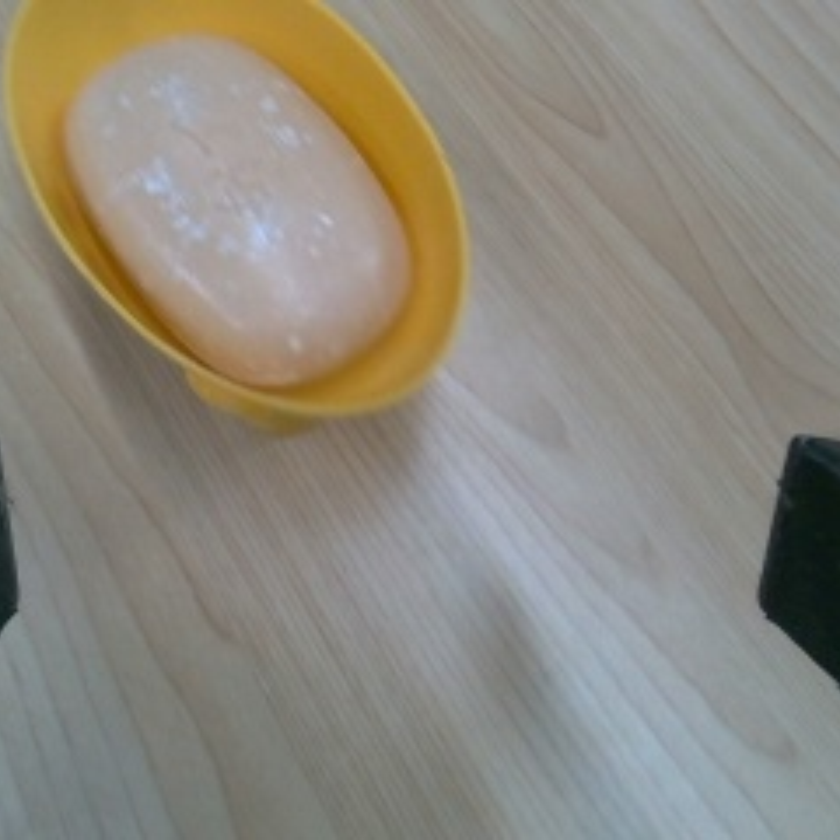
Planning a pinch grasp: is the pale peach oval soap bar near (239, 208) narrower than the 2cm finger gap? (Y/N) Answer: N
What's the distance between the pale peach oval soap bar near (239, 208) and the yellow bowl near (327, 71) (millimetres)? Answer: roughly 45mm
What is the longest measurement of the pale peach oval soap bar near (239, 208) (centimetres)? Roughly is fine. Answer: It's 9cm long.
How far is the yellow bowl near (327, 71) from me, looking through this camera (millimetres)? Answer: Roughly 178mm.
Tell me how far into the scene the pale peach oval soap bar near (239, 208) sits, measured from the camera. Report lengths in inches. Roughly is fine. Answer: Looks like 6in.
